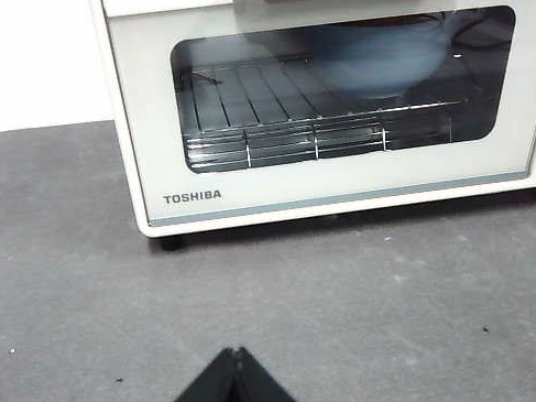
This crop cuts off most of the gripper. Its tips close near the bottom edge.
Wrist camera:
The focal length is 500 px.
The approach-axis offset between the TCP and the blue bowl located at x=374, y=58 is 245 mm.
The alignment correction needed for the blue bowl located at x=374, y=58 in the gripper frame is 90 mm to the right and 81 mm up.
